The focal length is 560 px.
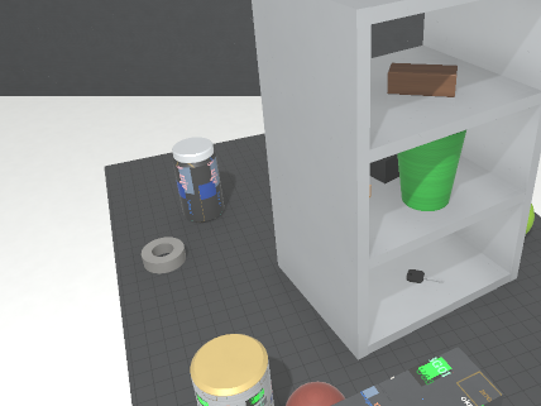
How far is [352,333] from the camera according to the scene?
25.89 inches

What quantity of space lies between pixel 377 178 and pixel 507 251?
0.20 m

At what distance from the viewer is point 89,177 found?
2765 millimetres

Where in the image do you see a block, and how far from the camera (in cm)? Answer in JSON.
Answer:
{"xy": [422, 80], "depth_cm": 60.2}

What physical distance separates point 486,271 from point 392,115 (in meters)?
0.30

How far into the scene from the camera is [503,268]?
75.2cm

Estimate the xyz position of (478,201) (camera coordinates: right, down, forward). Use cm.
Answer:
(25.0, -0.1, 66.1)

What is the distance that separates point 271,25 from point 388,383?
0.38 meters

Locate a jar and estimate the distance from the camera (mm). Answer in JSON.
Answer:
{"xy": [197, 178], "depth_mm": 882}

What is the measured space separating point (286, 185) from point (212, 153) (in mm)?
232

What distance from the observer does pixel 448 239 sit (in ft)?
2.67

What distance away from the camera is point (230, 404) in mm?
522

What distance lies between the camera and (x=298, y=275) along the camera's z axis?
0.76 metres

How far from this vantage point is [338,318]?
0.68m

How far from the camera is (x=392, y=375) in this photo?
643 mm

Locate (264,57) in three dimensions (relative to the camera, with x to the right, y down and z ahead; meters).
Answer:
(-0.006, -0.165, 0.633)
